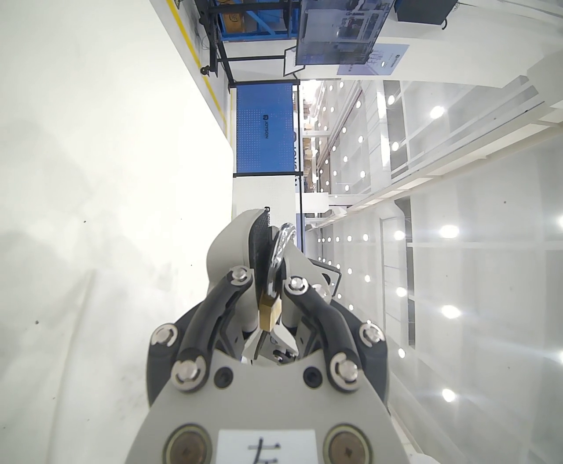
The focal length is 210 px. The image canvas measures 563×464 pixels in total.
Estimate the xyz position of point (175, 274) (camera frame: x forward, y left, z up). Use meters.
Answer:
(0.332, 0.156, -0.067)

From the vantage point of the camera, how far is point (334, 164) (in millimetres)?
9081

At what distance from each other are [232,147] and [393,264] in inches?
281.35

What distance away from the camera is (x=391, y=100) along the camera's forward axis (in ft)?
23.954

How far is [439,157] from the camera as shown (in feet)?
19.772

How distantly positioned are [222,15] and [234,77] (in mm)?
922

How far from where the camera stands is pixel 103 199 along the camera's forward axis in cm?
18.9

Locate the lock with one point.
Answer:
(268, 314)

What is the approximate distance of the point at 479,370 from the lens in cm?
513.4

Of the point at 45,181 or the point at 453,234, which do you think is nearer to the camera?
the point at 45,181

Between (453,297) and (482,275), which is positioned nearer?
(482,275)

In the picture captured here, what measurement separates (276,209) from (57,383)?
3161 mm

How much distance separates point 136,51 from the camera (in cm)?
21.6

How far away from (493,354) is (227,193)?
797.5 centimetres

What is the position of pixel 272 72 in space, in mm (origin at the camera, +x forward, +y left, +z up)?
(3009, 5, 2358)

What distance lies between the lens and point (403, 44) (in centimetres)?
247.5

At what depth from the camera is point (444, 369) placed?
5949mm

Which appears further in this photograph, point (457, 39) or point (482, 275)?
point (482, 275)
